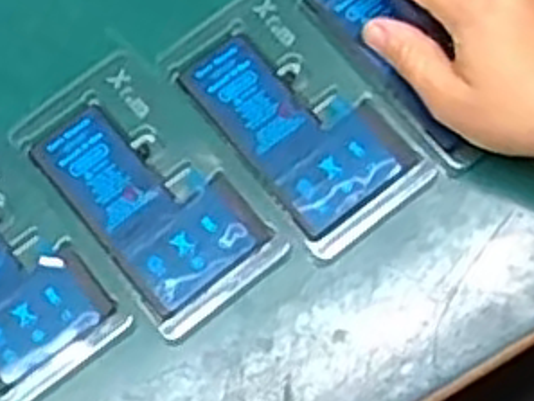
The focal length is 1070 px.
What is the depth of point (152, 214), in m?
0.49
